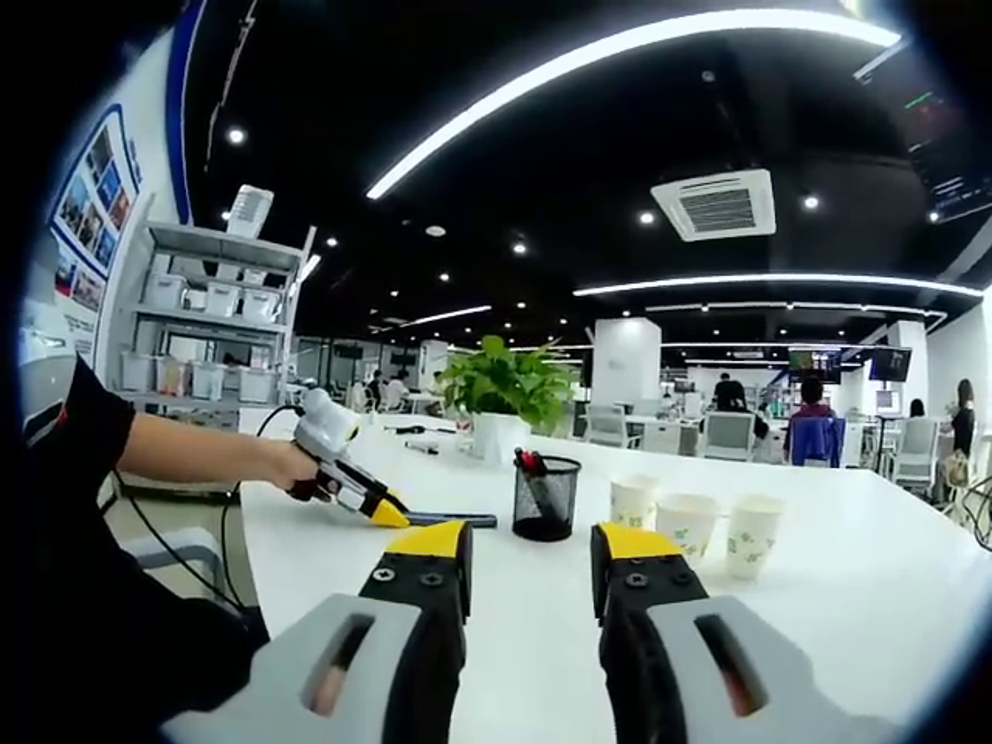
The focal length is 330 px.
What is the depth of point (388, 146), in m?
1.973
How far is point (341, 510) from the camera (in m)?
0.380
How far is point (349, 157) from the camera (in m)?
2.034
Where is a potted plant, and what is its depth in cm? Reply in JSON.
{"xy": [512, 391], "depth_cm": 80.2}
